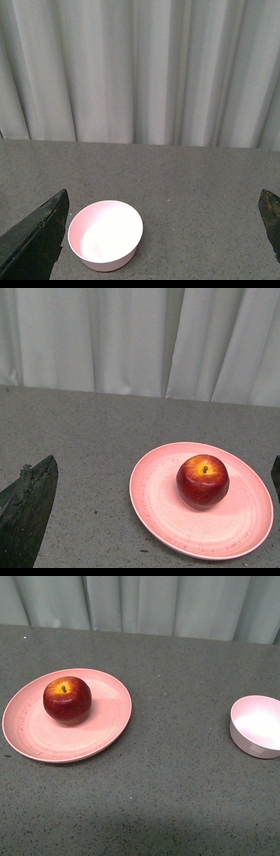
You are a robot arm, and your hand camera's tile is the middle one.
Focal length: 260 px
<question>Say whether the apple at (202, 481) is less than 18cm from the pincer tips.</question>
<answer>No.</answer>
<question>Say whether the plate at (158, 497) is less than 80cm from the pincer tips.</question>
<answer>Yes.</answer>
